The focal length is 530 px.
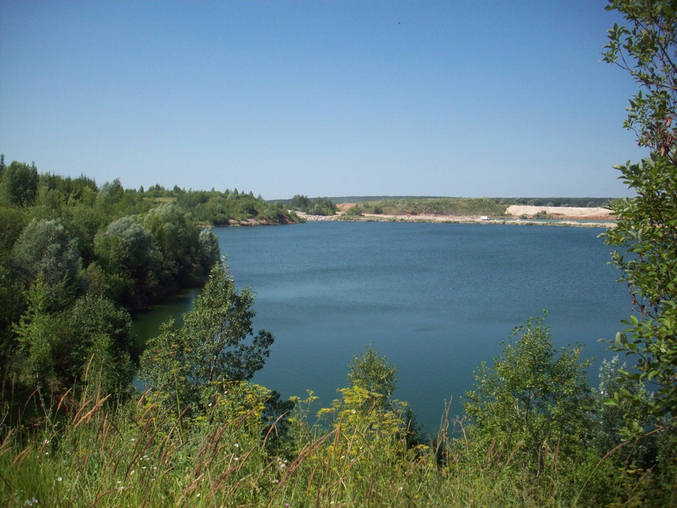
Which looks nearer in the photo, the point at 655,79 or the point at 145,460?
the point at 145,460

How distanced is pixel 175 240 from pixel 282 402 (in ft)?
81.4

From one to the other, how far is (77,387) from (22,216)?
14.5m

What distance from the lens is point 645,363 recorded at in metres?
3.14

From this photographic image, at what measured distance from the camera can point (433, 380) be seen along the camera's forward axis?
16.4 metres

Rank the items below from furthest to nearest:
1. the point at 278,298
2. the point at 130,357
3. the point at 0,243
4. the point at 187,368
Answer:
the point at 278,298, the point at 0,243, the point at 130,357, the point at 187,368

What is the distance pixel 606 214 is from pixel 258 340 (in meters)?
10.7

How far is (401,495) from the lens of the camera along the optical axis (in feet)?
7.14

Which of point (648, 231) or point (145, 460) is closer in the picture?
point (145, 460)

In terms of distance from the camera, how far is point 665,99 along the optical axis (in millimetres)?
3643

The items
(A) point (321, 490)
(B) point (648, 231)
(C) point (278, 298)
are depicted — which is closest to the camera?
(A) point (321, 490)

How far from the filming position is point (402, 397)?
1503 cm

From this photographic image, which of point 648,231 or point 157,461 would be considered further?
point 648,231

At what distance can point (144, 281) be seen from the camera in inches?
1148

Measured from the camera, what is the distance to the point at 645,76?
372 cm

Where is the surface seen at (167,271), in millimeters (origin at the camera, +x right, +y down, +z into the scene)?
(-10184, 1071, 31641)

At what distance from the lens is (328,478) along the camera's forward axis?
2.14 meters

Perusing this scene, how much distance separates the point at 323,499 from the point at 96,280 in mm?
22620

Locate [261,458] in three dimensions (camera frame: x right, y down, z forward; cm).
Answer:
(-42, 111, 290)

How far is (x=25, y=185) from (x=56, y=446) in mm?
35778

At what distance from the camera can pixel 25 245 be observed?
2048cm

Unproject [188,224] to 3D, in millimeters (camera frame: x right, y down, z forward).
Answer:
(-10489, -2048, 37188)

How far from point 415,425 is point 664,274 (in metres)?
9.77
